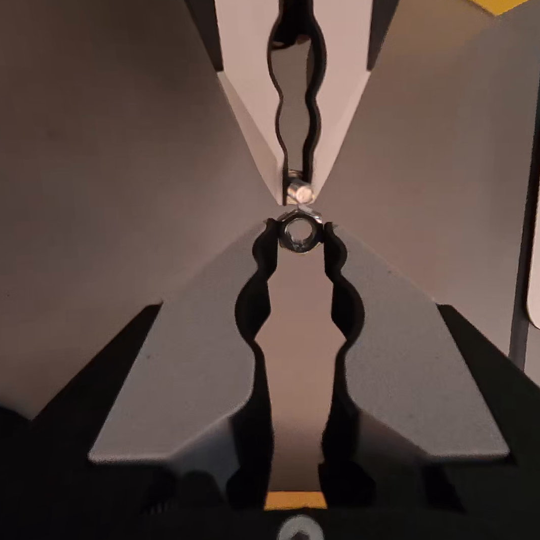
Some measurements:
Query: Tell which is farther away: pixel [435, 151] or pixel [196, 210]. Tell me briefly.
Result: Out of pixel [435, 151] and pixel [196, 210], the one further from the camera is pixel [435, 151].
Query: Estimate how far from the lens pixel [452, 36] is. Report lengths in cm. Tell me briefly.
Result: The z-distance from the camera to pixel [452, 36] is 33.8 centimetres.
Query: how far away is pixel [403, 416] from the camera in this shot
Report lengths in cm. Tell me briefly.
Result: The camera sees pixel [403, 416] at a depth of 6.8 centimetres.
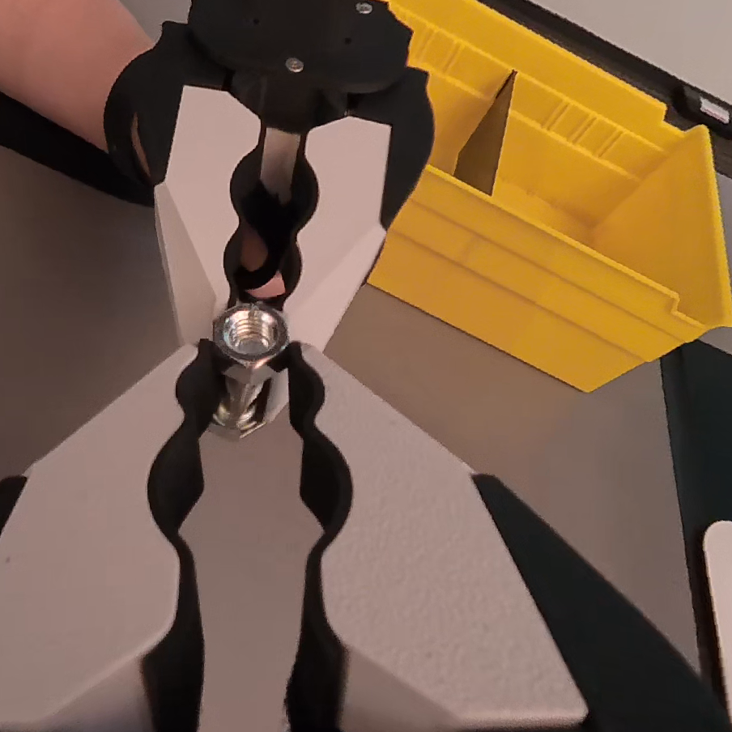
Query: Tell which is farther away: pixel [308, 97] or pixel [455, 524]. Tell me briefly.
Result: Out of pixel [308, 97] and pixel [455, 524], the one further from the camera is pixel [308, 97].
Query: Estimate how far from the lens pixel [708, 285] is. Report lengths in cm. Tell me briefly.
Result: The z-distance from the camera to pixel [708, 285] is 43.1 centimetres.
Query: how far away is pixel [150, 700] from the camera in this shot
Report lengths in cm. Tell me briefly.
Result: The camera sees pixel [150, 700] at a depth of 6.5 centimetres.
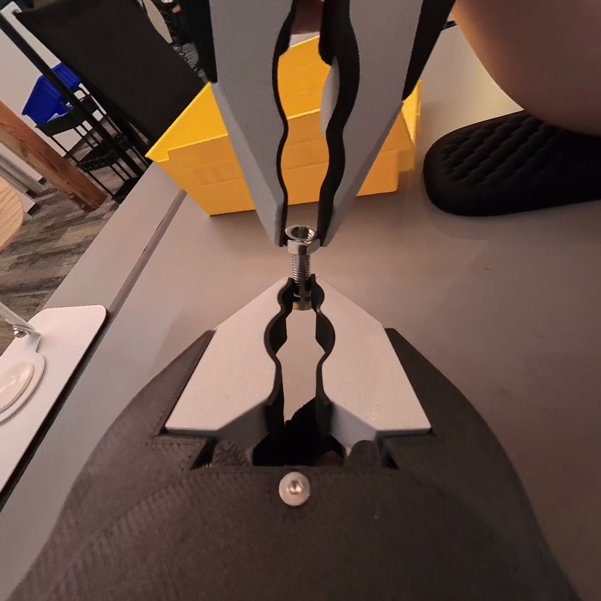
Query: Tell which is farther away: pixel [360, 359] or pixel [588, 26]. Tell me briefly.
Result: Out of pixel [360, 359] and pixel [588, 26], the one further from the camera is pixel [588, 26].
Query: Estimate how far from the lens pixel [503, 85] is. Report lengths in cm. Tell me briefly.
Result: The z-distance from the camera to pixel [503, 85] is 20.8 centimetres.
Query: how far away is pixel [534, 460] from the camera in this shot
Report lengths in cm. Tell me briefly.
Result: The camera sees pixel [534, 460] at a depth of 14.3 centimetres.
